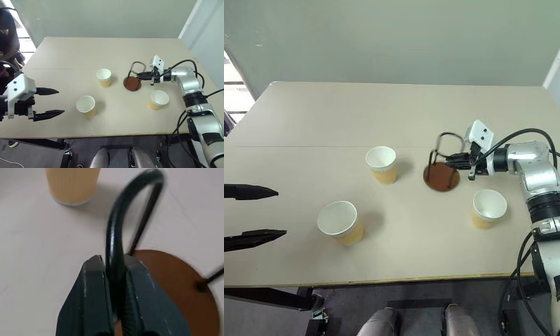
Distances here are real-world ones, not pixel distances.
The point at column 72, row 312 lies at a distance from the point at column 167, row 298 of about 29 mm.
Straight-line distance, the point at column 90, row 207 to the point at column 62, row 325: 217 mm.
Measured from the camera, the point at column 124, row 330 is 78 mm away.
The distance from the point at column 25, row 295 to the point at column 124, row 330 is 141 mm.
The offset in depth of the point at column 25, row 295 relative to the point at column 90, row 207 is -74 mm.
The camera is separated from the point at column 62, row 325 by 64 mm.
